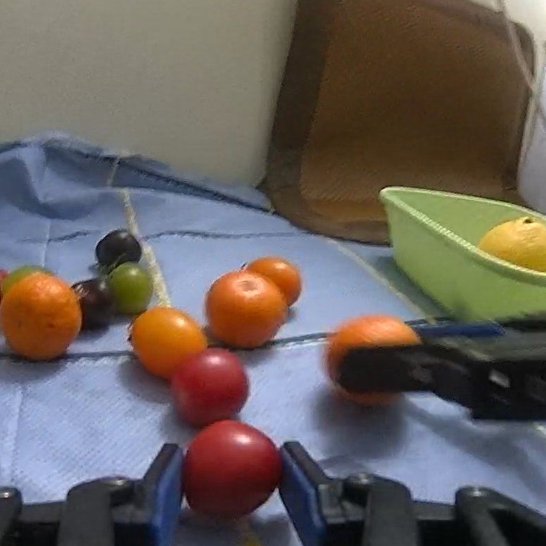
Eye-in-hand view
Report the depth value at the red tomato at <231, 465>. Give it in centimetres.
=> 14.0 cm
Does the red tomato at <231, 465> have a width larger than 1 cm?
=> Yes
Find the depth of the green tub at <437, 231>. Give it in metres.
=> 0.300 m
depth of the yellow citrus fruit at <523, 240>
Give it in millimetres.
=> 317 mm
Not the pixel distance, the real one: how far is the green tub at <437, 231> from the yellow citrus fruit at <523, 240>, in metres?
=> 0.076 m
